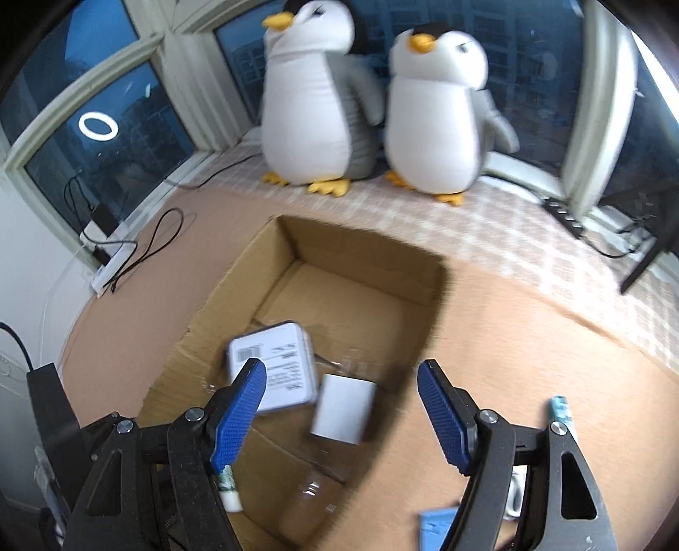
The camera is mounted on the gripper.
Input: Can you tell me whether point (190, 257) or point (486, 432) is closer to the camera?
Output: point (486, 432)
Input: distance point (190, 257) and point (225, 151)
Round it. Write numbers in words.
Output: thirty-five centimetres
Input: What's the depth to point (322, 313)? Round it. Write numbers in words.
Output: twenty-three centimetres
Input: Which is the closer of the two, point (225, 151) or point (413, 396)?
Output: point (413, 396)
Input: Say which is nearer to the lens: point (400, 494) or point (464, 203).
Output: point (400, 494)
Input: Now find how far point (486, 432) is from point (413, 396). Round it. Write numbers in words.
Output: twelve centimetres
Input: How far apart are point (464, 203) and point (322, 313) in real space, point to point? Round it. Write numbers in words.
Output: twenty-two centimetres
